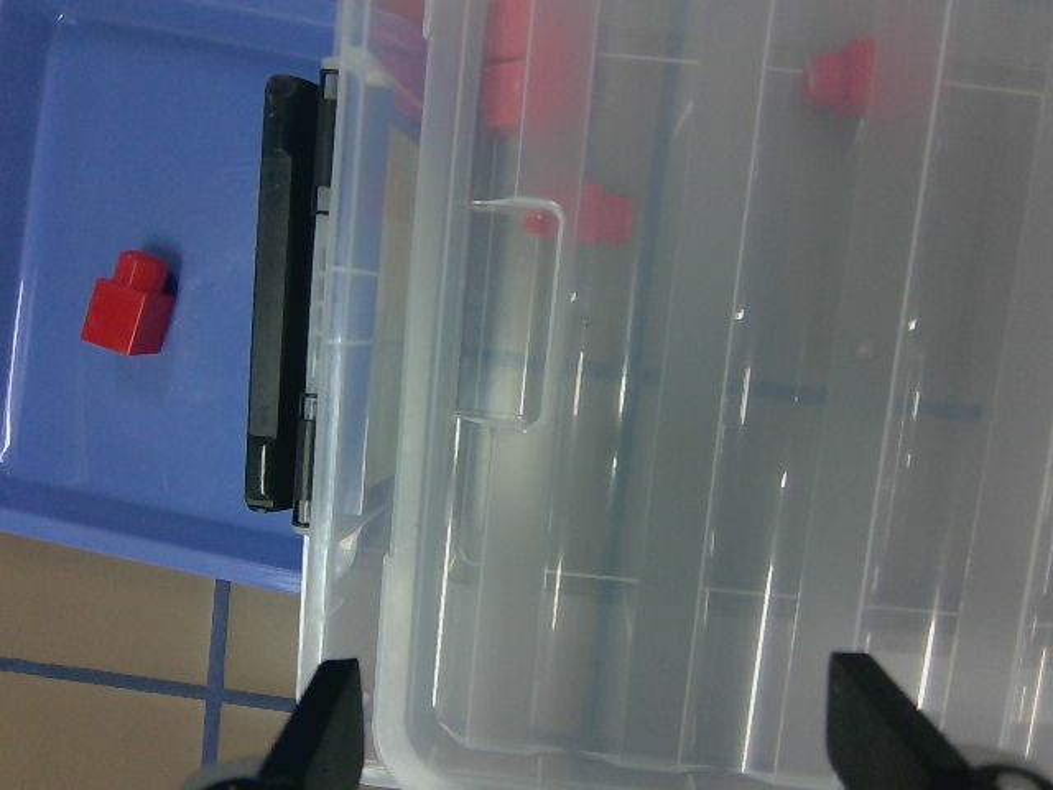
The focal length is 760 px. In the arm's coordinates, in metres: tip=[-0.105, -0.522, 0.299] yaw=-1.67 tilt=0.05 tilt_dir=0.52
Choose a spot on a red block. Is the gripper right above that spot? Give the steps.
Red block: pixel (129, 311)
Going straight down, the gripper lands at: (571, 457)
Error right in the picture ≈ -0.250 m
Error up in the picture ≈ 0.092 m
Picture right, in the arm's axes = (cos(yaw), sin(yaw)) = (cos(-1.67), sin(-1.67)) = (-0.099, -0.995)
Picture up, in the arm's axes = (-sin(yaw), cos(yaw)) = (0.995, -0.099)
Move = error right · picture right + error up · picture up = -0.250 · (-0.099, -0.995) + 0.092 · (0.995, -0.099) = (0.116, 0.240) m
New position = tip + move = (-0.105, -0.522) + (0.116, 0.240) = (0.011, -0.282) m
Distance to move = √(0.116² + 0.240²) = 0.267 m
Lined up (within 0.02 m)? 0.267 ≥ 0.02, so no
